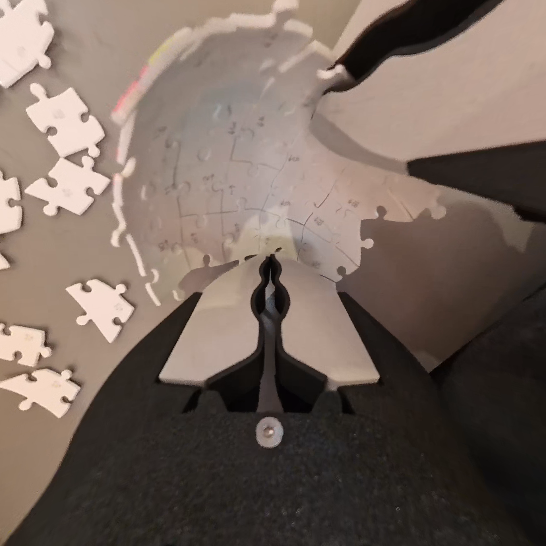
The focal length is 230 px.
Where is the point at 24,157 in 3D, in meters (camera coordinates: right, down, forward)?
(-0.137, -0.063, 0.126)

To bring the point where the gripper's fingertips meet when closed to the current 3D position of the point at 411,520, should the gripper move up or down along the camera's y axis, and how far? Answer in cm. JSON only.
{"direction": "down", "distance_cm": 5.1}

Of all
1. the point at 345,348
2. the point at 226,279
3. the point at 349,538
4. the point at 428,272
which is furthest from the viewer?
the point at 428,272

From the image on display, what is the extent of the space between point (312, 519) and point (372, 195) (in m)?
0.121

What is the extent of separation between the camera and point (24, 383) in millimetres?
141

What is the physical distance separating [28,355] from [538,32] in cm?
23.2

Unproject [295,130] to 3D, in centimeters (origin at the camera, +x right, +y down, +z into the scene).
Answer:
(1.0, -6.0, 9.7)

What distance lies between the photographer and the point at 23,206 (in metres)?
0.129

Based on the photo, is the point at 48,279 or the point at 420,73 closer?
the point at 420,73

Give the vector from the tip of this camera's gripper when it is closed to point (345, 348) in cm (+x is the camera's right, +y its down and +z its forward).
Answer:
(2.4, 3.3, -7.1)

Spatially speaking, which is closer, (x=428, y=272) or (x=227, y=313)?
(x=227, y=313)

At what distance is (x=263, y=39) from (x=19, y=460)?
0.261 m

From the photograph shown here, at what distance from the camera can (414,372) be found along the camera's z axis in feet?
0.214

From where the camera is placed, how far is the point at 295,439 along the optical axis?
0.157 feet

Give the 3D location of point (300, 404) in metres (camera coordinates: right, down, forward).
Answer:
(0.020, 0.095, 0.166)

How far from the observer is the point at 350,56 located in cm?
6.8

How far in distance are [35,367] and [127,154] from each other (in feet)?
0.538

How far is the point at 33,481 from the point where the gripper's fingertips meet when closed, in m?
0.217

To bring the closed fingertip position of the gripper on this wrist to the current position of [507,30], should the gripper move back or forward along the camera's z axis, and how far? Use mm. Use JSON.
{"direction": "back", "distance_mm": 105}

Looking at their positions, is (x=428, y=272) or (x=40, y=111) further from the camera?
(x=428, y=272)

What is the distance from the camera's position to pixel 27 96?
12.2 centimetres

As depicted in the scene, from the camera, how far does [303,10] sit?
0.429 ft

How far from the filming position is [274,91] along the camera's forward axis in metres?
0.077

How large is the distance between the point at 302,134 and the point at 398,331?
148 mm

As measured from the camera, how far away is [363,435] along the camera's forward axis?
49mm

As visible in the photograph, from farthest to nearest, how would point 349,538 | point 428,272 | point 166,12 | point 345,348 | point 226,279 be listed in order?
point 428,272
point 166,12
point 226,279
point 345,348
point 349,538

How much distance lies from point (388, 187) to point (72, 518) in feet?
0.458
